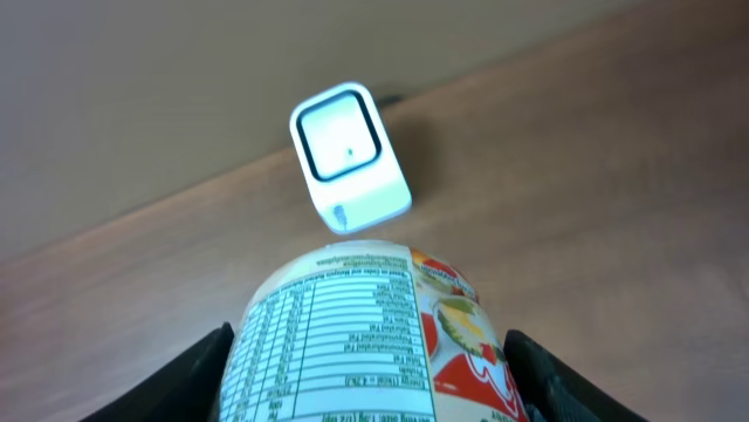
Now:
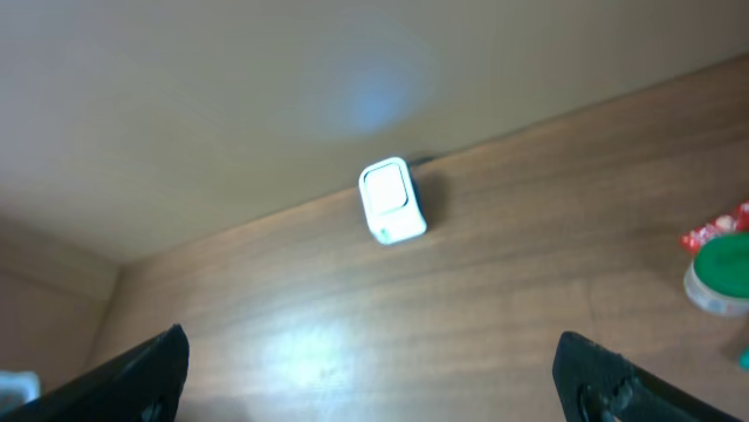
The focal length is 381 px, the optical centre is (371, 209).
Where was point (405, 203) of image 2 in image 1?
[375, 155]
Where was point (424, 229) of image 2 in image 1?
[407, 201]
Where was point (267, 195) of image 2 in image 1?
[131, 169]
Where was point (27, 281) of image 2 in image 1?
out of view
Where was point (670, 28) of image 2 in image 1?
out of view
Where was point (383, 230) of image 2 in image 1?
[337, 208]
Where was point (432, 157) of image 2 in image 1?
[401, 96]
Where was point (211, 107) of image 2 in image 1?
out of view
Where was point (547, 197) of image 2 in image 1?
[604, 135]
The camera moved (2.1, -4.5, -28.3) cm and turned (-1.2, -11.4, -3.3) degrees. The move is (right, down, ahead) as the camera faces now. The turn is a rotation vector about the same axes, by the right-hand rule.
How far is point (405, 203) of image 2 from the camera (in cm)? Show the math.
In image 1: (375, 155)
Lens distortion: small
Without the rotation = (375, 155) rotated by (1.2, 11.4, 3.3) degrees = (456, 148)
Disparity in y = 148 - 203 = -55 px
Pixels from centre = 148 - 209 = -61 px
Depth = (focal length · move down - pixels from centre · move ahead) / disparity = (381 · (-4.5) - (-61) · (-28.3)) / (-55) = (-1714.5 - 1726.3) / (-55) = -3440.8 / (-55) = 62.6 cm
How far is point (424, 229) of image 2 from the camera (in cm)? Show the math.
In image 1: (407, 201)
Lens distortion: small
Without the rotation = (407, 201) rotated by (1.2, 11.4, 3.3) degrees = (487, 197)
Disparity in x = 487 - 424 = 63 px
Pixels from centre = 487 - 371 = 116 px
Depth = (focal length · move right - pixels from centre · move ahead) / disparity = (381 · 2.1 - 116 · (-28.3)) / 63 = (800.1 - (-3282.8)) / 63 = 4082.9 / 63 = 64.8 cm
